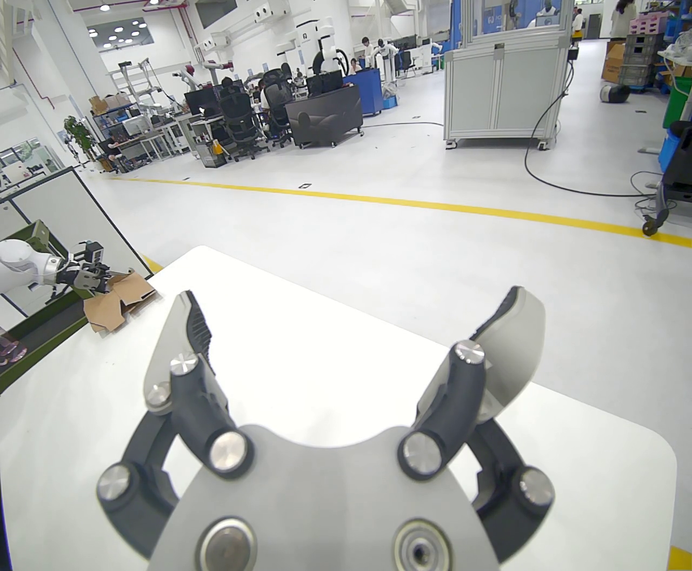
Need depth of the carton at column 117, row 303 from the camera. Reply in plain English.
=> About 57cm from the camera.
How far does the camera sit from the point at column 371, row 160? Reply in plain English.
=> It's 295cm away.
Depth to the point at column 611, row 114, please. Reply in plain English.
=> About 289cm from the camera.
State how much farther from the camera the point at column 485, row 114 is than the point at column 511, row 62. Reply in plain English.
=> About 33cm further away.
